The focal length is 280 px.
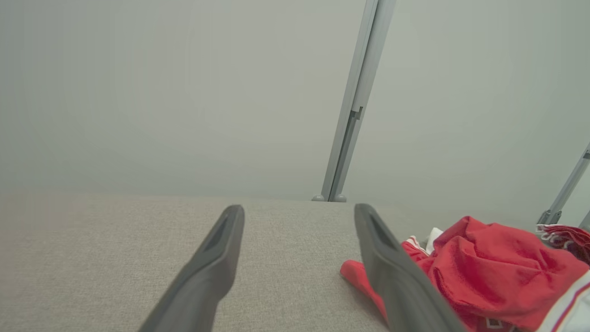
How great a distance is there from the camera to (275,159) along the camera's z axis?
0.709 metres

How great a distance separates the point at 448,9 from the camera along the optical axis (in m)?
0.680

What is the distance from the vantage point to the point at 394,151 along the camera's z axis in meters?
0.797

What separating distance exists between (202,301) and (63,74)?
656 mm

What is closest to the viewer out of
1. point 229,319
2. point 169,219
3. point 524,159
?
point 229,319

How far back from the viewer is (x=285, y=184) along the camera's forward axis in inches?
29.23

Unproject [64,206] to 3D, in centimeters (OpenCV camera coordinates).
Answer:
(-28.6, 5.0, 34.2)

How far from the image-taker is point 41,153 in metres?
0.570

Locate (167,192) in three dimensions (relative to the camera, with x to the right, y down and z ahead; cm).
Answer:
(-30.3, 6.3, 66.6)

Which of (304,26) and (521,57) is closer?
(304,26)

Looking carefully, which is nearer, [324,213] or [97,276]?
[97,276]

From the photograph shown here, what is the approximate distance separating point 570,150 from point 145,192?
1.363m

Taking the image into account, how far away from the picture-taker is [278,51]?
0.622m

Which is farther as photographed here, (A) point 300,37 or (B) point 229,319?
(A) point 300,37

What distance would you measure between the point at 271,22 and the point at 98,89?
0.368 metres

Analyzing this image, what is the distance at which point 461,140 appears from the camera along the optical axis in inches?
32.58

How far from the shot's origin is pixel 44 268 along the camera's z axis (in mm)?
238

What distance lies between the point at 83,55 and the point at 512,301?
72.6cm

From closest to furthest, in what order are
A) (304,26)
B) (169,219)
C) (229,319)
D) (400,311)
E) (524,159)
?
(400,311), (229,319), (169,219), (304,26), (524,159)

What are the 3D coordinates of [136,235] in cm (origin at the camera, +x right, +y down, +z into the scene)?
(-17.5, 7.6, 30.2)

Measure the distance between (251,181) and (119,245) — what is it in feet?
1.444

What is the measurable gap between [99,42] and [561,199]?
152.2cm

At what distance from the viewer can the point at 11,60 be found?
50.2cm
